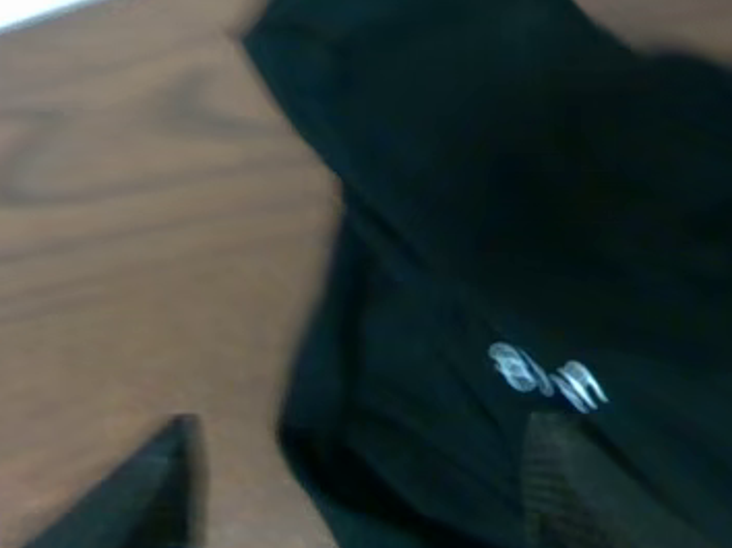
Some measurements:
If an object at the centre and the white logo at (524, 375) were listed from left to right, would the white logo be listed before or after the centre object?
after

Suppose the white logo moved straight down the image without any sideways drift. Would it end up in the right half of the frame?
yes

